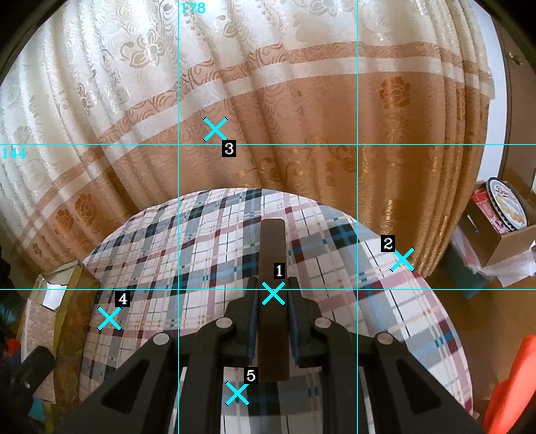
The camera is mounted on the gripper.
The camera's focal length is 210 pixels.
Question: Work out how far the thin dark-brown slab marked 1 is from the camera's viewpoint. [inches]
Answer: about 4.3 inches

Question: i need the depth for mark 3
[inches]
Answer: about 10.4 inches

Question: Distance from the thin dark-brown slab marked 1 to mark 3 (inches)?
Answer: about 9.9 inches

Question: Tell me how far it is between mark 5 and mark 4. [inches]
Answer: about 7.5 inches

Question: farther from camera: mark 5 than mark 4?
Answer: no

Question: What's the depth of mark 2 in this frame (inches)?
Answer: about 5.2 inches

